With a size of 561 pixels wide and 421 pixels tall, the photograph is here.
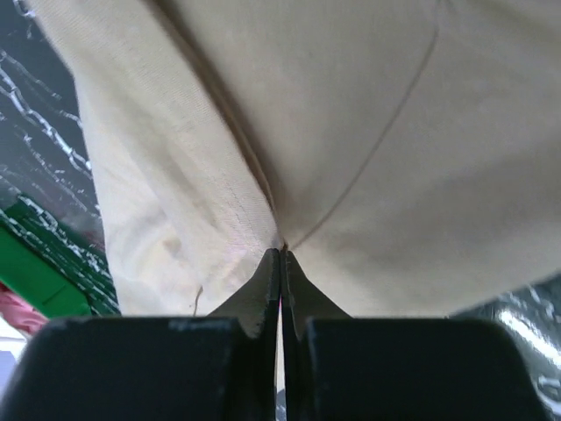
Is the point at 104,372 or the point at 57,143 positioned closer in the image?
the point at 104,372

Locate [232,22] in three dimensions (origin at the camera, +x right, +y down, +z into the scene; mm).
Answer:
(-17, -63, 112)

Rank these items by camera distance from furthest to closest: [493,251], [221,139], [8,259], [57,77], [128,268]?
[8,259] > [128,268] > [57,77] > [221,139] > [493,251]

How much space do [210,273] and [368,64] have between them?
15.0cm

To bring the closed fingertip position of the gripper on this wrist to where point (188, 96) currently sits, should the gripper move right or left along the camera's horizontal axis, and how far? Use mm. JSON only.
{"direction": "left", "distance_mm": 37}

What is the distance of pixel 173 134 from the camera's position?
15.5 centimetres

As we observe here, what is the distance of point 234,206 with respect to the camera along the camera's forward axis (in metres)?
0.162

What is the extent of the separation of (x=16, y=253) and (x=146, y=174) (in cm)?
55.0

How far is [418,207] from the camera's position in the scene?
0.119 meters

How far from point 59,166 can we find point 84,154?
0.192ft

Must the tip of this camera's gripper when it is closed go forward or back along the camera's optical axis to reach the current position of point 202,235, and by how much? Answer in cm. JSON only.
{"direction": "forward", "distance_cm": 4.0}

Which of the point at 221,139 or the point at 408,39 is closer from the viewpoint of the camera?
the point at 408,39

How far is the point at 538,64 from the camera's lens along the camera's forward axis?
0.248 ft

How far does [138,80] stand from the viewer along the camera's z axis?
0.469ft

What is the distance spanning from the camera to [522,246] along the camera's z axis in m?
0.106

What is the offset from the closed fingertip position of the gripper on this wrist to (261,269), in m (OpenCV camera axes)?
(-0.006, 0.000, -0.030)

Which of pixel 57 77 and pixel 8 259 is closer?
pixel 57 77

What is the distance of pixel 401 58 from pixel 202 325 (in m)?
0.090

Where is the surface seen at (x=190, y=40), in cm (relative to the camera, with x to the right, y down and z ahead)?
(-3.4, -6.3, 12.4)

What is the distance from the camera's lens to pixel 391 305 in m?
0.152

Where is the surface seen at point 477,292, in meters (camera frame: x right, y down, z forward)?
(0.072, 0.029, 0.127)

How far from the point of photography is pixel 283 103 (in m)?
0.122

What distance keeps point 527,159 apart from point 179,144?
5.18 inches

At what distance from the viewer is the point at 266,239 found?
16.3cm

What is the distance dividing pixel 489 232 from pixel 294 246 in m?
0.083

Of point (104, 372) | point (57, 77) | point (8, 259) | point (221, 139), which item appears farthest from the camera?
point (8, 259)

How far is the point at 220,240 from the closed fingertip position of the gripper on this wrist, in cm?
4.8
